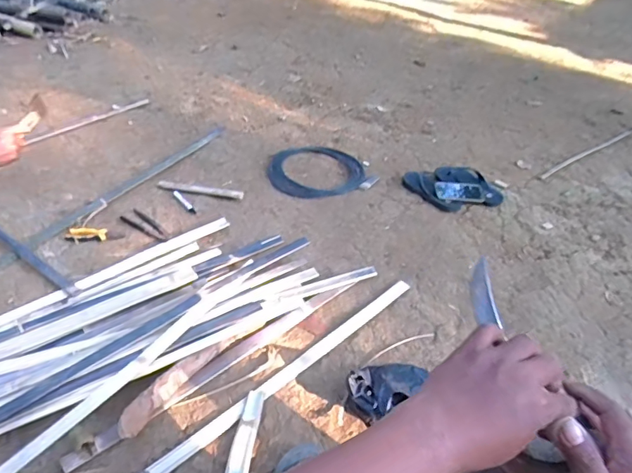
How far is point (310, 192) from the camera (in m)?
1.73
